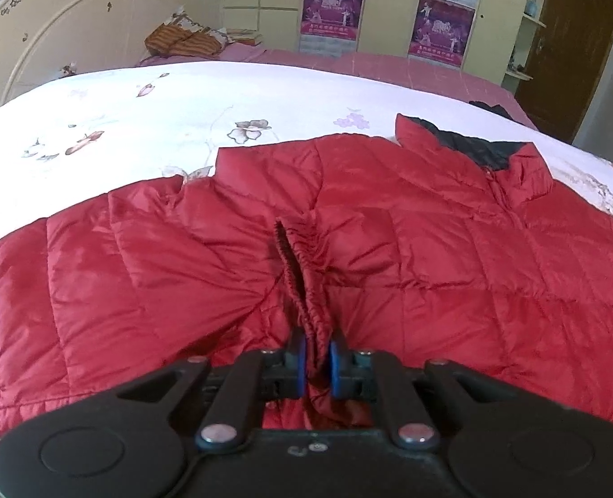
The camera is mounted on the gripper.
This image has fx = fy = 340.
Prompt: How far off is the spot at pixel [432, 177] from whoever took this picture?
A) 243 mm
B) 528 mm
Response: A)

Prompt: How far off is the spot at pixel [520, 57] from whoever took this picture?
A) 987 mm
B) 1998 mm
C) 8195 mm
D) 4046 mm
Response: B)

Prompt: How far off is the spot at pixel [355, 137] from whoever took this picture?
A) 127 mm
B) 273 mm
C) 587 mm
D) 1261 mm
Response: B)

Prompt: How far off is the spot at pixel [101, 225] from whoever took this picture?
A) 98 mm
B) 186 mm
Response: B)

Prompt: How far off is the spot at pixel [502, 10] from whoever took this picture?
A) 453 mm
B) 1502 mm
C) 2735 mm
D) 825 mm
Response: B)

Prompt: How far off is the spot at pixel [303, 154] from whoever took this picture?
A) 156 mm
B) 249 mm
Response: B)

